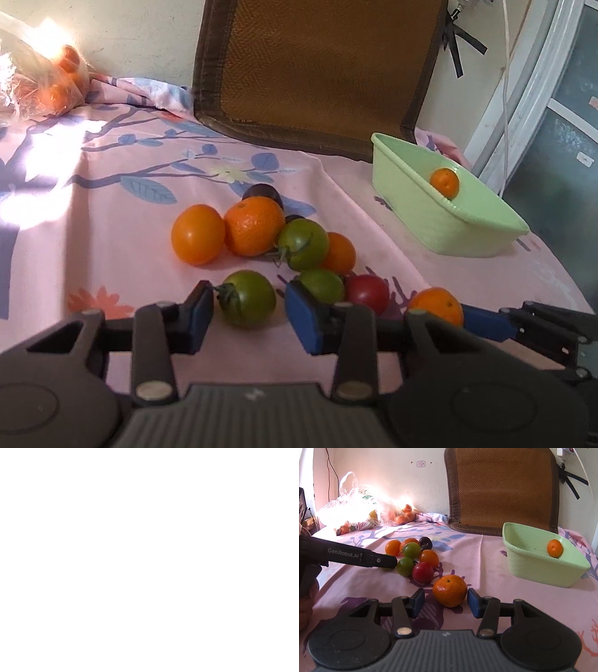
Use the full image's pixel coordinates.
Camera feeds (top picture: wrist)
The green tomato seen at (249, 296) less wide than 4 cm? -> Yes.
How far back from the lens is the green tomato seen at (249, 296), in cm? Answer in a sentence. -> The green tomato seen at (249, 296) is at a depth of 14.9 cm.
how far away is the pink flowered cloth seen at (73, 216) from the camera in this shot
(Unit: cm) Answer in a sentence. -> The distance between the lens and the pink flowered cloth seen at (73, 216) is 17.4 cm.
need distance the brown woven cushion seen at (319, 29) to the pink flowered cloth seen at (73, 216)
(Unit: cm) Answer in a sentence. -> As the crow flies, the brown woven cushion seen at (319, 29) to the pink flowered cloth seen at (73, 216) is 37.5 cm.
